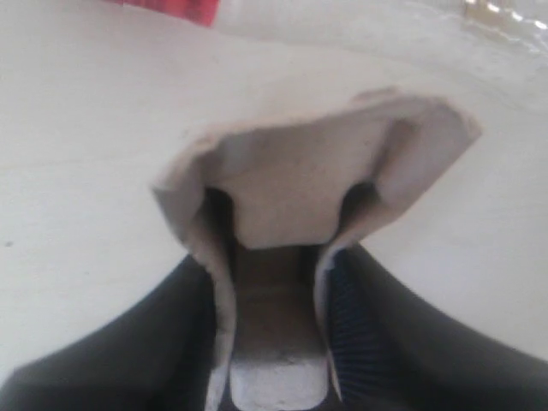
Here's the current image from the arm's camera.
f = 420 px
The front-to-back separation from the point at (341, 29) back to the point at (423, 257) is 3 cm.
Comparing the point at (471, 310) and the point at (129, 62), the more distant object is the point at (471, 310).
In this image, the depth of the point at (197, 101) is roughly 14 cm.
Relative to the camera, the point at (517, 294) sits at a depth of 18 cm.
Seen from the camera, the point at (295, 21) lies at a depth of 13 cm.
